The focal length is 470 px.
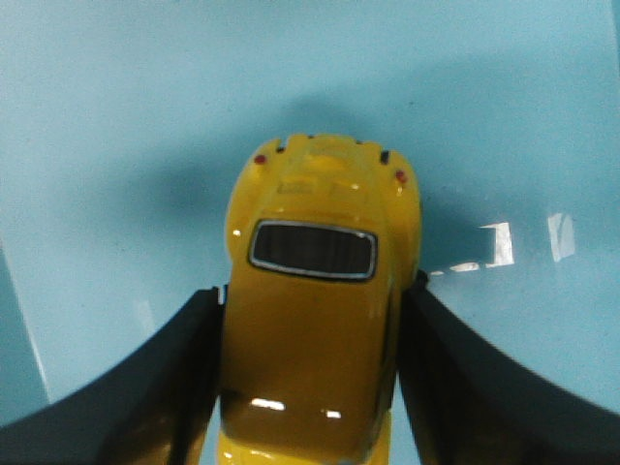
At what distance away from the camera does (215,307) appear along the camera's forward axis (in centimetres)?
11.0

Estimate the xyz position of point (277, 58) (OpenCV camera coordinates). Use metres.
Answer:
(-0.011, -0.052, 0.163)

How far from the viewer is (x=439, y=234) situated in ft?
0.543

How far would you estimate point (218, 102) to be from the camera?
0.167m

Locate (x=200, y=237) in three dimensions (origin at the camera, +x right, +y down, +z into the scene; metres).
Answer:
(-0.041, 0.010, 0.175)

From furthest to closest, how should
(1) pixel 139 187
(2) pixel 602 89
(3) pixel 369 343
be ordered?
(1) pixel 139 187
(2) pixel 602 89
(3) pixel 369 343

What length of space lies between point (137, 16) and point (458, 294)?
148 millimetres

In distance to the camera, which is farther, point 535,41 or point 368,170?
point 535,41

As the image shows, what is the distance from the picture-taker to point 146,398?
0.072 m

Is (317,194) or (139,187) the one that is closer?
(317,194)

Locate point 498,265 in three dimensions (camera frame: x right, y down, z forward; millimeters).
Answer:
(65, 19, 165)

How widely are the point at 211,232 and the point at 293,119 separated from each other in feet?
0.166

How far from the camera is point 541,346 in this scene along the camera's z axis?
16.7 centimetres

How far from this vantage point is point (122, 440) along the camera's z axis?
0.064 m

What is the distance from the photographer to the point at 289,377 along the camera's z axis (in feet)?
0.315

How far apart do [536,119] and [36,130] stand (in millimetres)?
176

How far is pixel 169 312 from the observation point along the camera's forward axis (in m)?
0.181

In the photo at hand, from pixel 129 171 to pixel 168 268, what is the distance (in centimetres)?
3.8

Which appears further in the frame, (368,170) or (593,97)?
(593,97)

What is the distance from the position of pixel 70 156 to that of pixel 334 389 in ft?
0.446

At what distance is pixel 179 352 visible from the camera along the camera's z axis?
8.7cm

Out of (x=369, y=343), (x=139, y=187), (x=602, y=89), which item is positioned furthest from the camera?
(x=139, y=187)

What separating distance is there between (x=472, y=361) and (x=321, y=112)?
0.104 m
